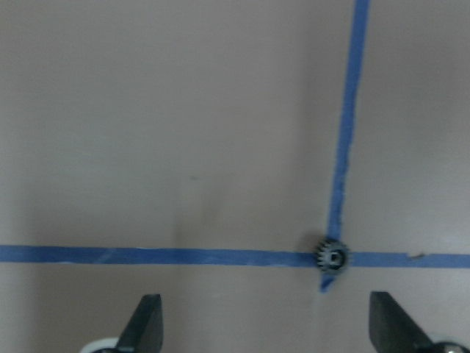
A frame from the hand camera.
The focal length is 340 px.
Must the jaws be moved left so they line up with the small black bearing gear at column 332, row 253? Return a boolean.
False
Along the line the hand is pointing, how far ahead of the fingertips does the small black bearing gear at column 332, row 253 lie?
About 0.06 meters
